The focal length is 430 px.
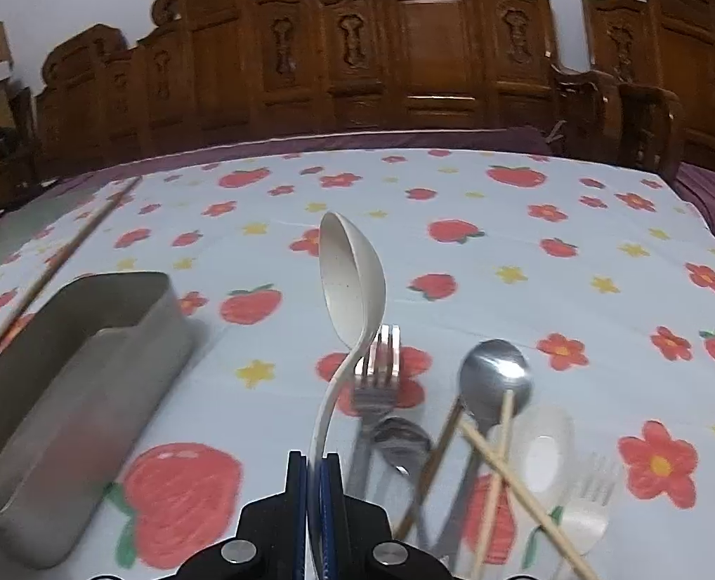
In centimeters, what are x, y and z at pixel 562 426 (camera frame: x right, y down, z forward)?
(10.5, 6.4, 19.2)

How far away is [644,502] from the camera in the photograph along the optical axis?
0.535ft

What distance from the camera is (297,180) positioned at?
22.51 inches

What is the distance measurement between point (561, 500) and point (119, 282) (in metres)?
0.32

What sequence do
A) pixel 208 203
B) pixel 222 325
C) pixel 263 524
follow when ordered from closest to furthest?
pixel 263 524, pixel 222 325, pixel 208 203

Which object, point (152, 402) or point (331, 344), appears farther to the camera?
point (331, 344)

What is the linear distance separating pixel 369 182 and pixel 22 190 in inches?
73.70

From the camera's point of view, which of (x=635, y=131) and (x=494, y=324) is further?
(x=635, y=131)

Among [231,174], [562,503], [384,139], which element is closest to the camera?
[562,503]

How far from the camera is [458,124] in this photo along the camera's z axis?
117.1 centimetres

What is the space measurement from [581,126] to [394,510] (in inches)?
34.49

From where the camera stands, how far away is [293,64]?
1.23 m

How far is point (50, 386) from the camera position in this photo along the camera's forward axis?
0.27 meters

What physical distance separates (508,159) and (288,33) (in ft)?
3.21

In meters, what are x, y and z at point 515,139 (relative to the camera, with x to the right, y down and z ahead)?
(0.417, -0.404, 1.040)

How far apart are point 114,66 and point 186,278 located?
1546 mm

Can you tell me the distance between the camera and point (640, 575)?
13.3cm

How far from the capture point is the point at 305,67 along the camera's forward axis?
1.23 metres

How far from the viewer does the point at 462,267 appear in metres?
0.35

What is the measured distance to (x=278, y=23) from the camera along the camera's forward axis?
1192mm

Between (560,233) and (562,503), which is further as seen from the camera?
(560,233)

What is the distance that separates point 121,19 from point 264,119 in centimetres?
81.6

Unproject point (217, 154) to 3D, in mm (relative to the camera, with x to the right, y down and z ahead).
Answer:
(-418, -431, 1247)
